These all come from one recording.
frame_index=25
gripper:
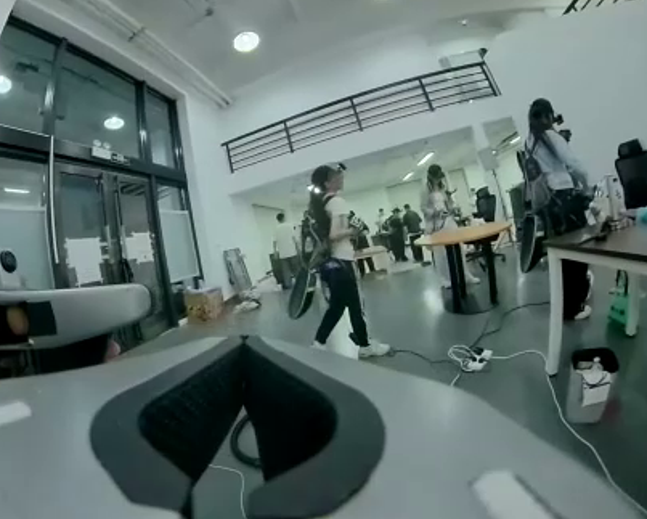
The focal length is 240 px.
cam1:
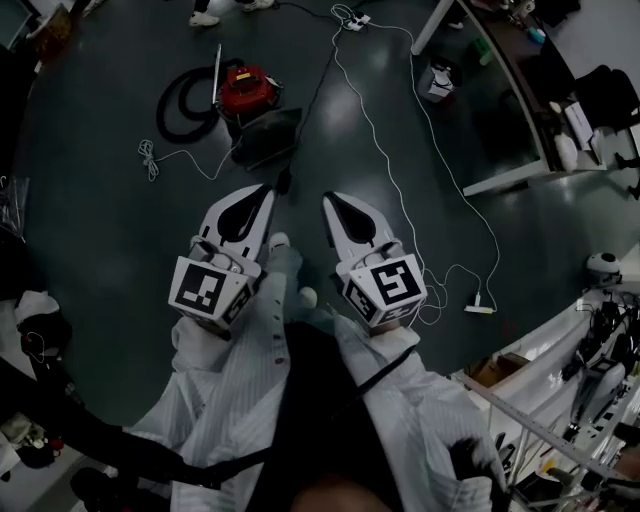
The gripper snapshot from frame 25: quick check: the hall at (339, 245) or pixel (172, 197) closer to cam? hall at (339, 245)
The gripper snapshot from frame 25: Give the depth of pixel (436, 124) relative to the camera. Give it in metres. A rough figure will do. 4.5
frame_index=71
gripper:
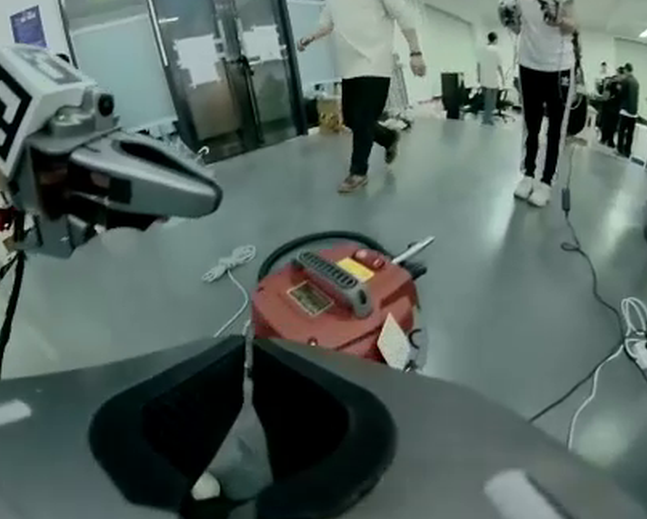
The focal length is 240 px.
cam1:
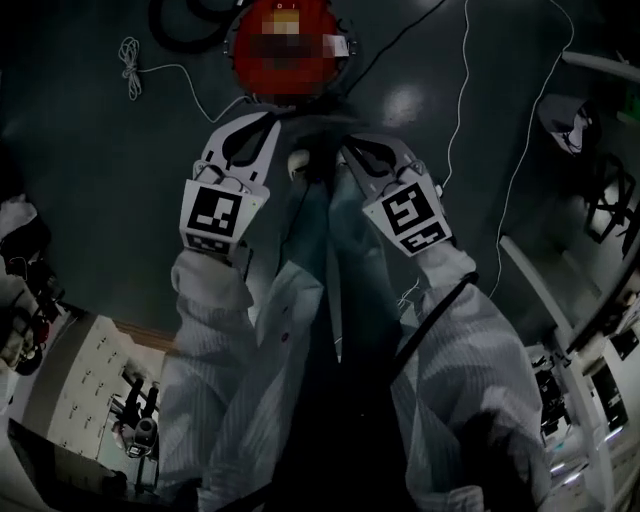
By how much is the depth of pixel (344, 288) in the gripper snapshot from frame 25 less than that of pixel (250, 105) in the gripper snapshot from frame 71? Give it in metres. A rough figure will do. 0.7
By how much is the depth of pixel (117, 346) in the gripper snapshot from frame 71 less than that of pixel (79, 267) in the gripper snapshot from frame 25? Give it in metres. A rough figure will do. 1.2
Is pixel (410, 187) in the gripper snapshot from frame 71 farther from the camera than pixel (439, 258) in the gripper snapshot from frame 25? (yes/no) No
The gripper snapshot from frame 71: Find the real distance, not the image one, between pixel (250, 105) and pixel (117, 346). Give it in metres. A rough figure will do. 3.0
